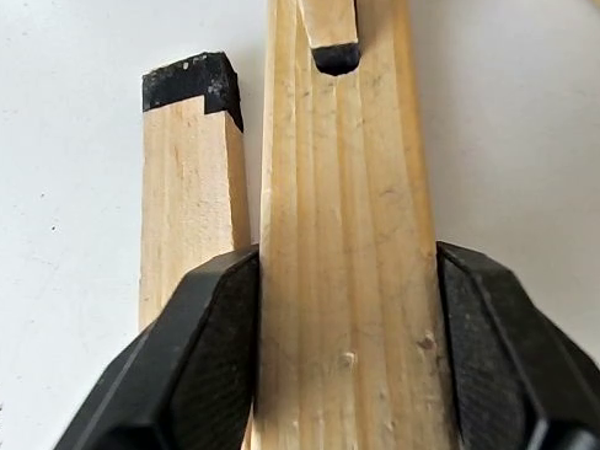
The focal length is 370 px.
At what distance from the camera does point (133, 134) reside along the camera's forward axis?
13.0 cm

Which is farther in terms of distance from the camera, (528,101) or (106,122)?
(106,122)

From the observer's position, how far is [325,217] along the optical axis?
0.286 ft

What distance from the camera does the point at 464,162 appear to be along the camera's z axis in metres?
0.097

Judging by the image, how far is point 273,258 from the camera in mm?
88

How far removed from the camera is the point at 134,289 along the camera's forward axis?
4.40 inches

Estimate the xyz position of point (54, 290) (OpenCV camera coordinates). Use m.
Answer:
(-0.072, 0.019, 0.118)

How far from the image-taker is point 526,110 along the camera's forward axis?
0.098 meters

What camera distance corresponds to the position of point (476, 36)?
4.24 inches

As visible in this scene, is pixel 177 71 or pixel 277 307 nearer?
pixel 277 307

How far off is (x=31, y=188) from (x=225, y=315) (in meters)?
0.100

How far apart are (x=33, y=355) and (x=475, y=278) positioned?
12.0cm

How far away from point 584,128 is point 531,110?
0.014 metres

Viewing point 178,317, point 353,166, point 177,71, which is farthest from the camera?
point 177,71

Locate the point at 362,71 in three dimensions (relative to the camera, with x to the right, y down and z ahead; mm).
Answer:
(16, -40, 95)

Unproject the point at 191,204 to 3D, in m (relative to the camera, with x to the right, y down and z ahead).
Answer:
(-0.030, -0.006, 0.106)

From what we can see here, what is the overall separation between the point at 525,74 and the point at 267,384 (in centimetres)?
10.7

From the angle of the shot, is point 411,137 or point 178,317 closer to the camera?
point 178,317

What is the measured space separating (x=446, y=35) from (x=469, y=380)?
0.098 m

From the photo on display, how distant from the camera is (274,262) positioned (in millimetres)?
87

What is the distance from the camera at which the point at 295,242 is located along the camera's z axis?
0.287 ft

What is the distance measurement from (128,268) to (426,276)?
0.279 feet

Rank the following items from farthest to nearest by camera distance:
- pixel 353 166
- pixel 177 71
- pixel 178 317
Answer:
pixel 177 71
pixel 353 166
pixel 178 317
